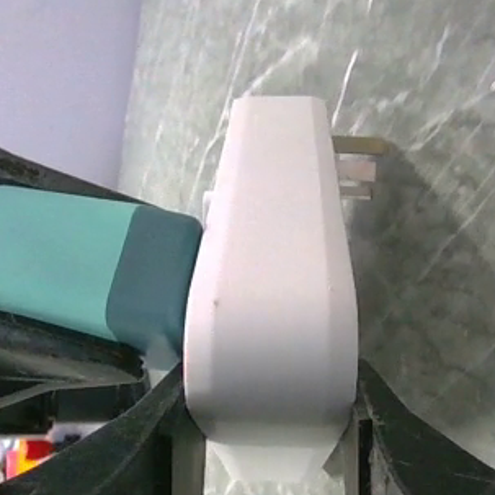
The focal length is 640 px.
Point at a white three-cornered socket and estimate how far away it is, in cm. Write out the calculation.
Location: (270, 321)
Endpoints: (191, 289), (353, 289)
Span in pixels = 353 − 191 = 162 px
True span ≈ 2.9 cm
Depth = focal length × true span ÷ span in pixels = 640 × 2.9 ÷ 162 = 11.5 cm
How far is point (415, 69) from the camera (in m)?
0.202
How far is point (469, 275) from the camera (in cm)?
17.3
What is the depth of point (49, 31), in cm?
65.8
